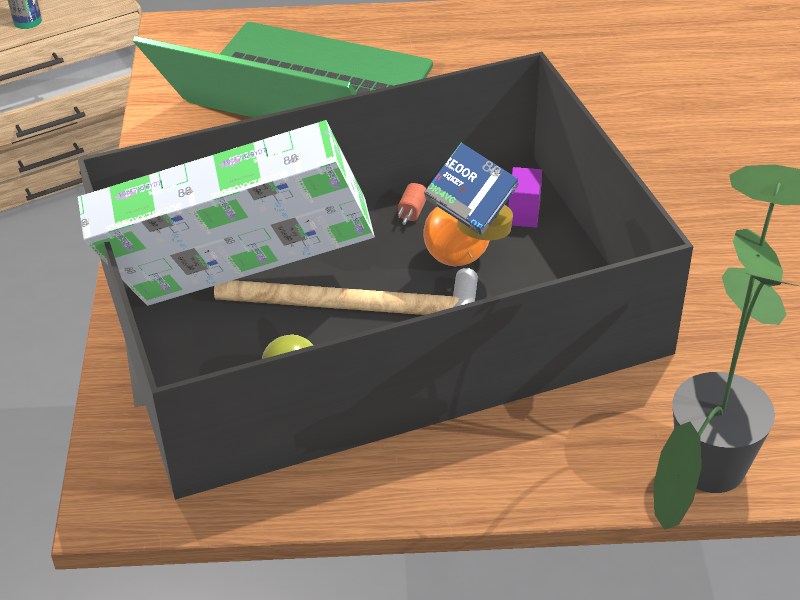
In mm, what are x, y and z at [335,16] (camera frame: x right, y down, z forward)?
(-100, -440, 2167)

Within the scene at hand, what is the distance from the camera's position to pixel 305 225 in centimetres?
161.2

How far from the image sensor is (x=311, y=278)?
5.701ft

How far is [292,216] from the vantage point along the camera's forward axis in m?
1.586

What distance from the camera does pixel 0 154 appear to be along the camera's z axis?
3.085 metres

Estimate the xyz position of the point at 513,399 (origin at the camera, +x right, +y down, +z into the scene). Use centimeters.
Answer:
(12.9, 11.3, 158.7)

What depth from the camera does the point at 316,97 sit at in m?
1.819

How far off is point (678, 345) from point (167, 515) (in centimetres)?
62.3

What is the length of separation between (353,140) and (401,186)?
11.3 centimetres

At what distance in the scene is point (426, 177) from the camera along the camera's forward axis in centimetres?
185.6

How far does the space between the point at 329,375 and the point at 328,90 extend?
0.475 meters

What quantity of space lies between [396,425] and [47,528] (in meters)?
1.220

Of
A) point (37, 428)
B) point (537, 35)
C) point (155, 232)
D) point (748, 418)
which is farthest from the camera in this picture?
point (37, 428)

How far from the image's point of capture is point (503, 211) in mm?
1672

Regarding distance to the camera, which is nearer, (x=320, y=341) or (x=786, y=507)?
(x=786, y=507)

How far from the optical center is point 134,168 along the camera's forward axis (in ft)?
5.518

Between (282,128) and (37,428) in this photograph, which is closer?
(282,128)
